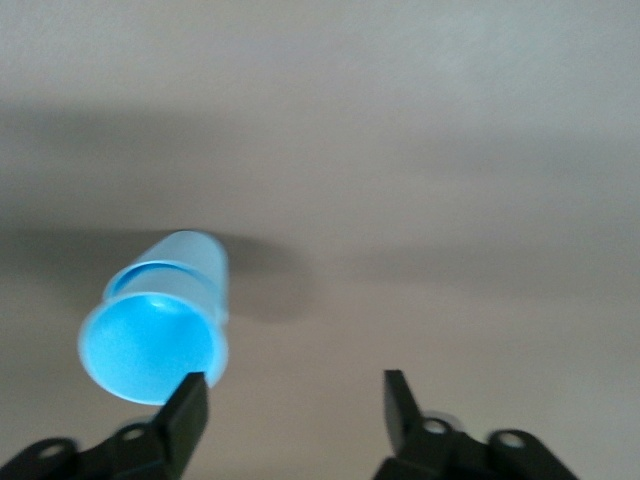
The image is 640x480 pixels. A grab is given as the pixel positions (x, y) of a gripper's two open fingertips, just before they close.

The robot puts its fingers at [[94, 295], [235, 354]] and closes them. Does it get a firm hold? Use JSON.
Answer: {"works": true}

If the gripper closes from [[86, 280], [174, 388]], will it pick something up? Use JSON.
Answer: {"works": true}

